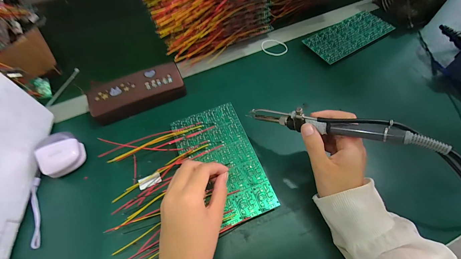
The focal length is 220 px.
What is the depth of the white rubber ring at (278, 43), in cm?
43.8
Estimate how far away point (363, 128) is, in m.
0.230
